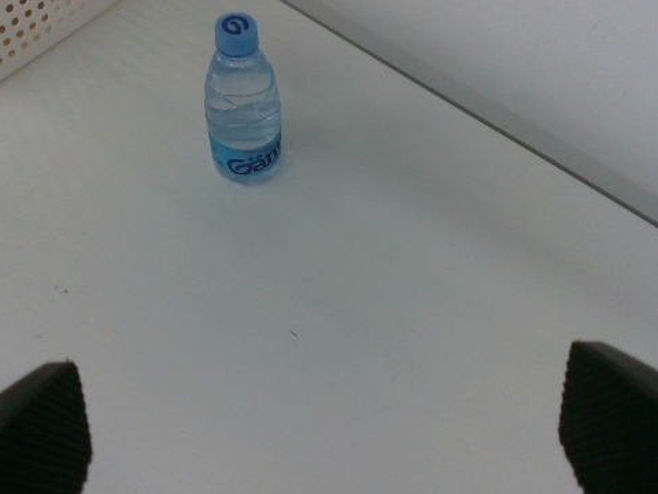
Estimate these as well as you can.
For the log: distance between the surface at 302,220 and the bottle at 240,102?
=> 12.7 cm
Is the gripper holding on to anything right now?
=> No, the gripper's dark fingers are apart with nothing between them.
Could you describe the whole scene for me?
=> A small clear water bottle with a blue cap and a blue label stands on a plain white surface. Two dark gripper fingers show at the lower left and right edges, and part of a white object with round holes is visible in the top left corner. A pale, plain panel runs along the upper right, and there are a few tiny dark marks on the white surface.
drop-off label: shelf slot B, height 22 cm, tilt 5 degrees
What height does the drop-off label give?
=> The label gives a height of 22 cm.
